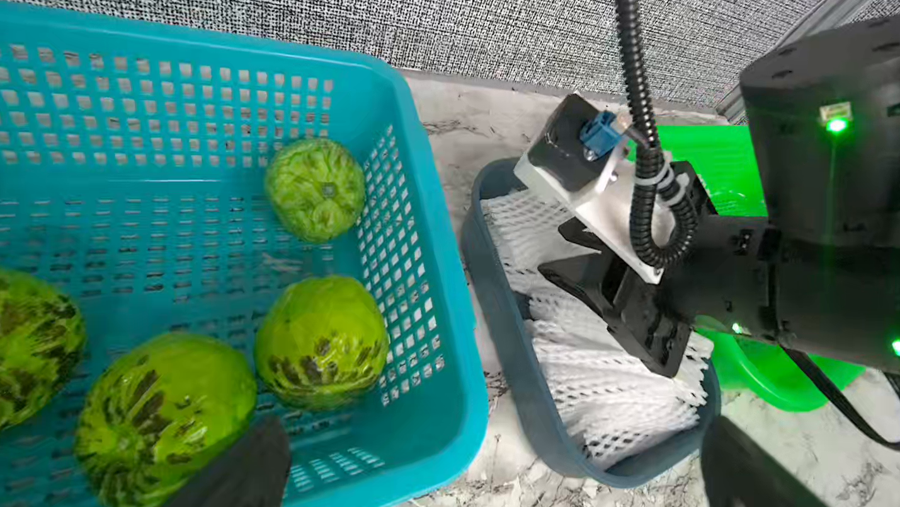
Where is the blue basket located at x=104, y=130 relative to my fingertips, in my own frame? Round it.
Left by 10 inches / up by 0 inches / forward by 8 inches.
